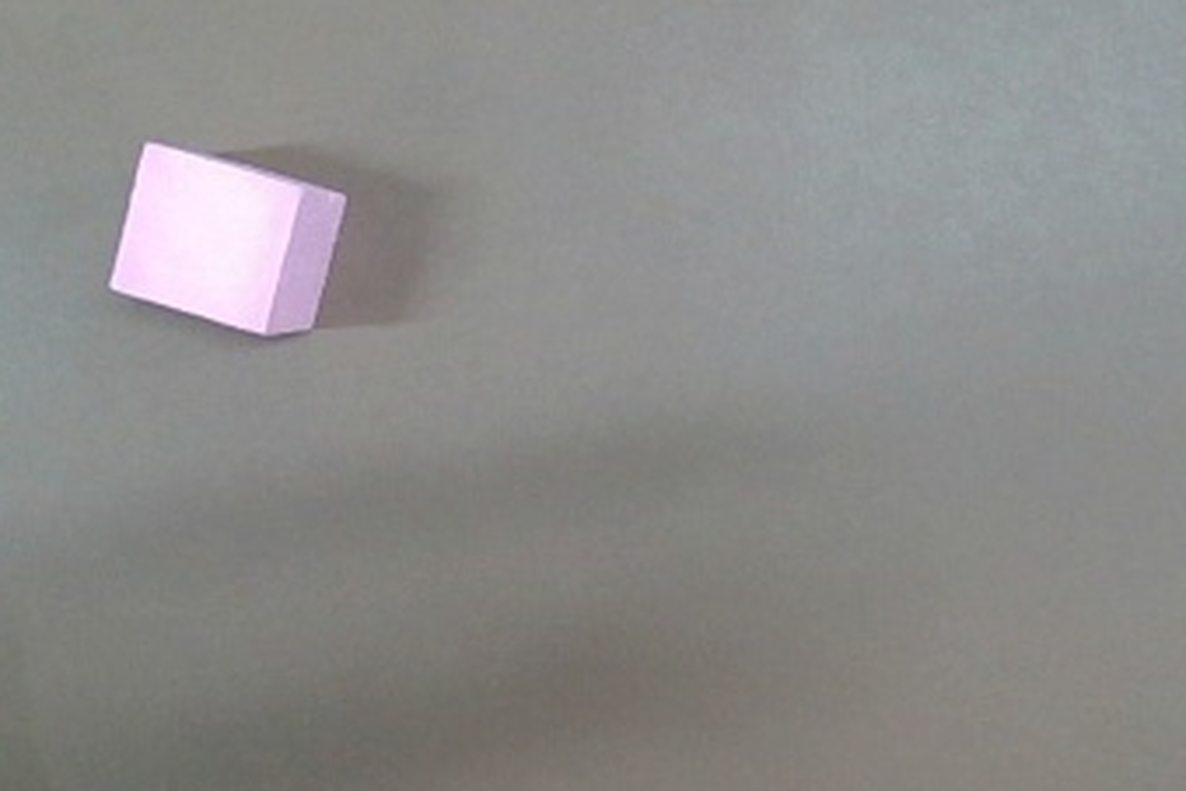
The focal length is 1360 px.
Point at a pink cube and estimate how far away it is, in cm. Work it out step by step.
Pixel: (229, 243)
Edge pixels: (129, 217), (328, 269)
Apparent size = sqrt((328 - 129)^2 + (269 - 217)^2) = 206 px
Actual size ≈ 7.7 cm
Depth = focal length * actual size / apparent size = 1360 * 7.7 / 206 = 50.8 cm
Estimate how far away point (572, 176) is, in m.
0.571
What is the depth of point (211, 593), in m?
0.600
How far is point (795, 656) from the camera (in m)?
0.599
